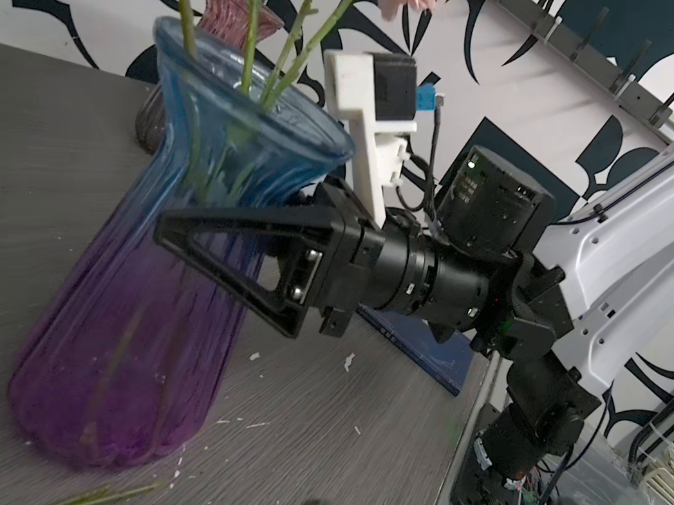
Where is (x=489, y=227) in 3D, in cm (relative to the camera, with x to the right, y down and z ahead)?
(10.3, -1.6, 27.5)

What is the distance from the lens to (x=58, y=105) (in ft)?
1.95

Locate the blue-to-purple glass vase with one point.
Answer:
[122,338]

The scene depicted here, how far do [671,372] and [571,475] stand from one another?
27.2 cm

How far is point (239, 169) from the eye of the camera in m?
0.22

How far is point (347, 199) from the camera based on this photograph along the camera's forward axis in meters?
0.25

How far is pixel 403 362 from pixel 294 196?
35.6 centimetres

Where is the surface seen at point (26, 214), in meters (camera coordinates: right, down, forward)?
(-0.244, -0.027, 0.424)

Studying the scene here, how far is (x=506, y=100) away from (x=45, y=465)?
704 mm

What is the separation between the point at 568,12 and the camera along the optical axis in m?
0.64

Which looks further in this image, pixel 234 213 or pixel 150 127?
pixel 150 127

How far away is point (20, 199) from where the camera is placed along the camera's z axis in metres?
0.43

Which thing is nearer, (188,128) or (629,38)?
(188,128)

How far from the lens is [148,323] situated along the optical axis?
24.9 centimetres

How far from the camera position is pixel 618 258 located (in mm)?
302

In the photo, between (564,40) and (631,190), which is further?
(564,40)

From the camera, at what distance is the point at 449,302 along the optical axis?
293 millimetres

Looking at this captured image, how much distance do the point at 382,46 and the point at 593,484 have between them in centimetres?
75.2
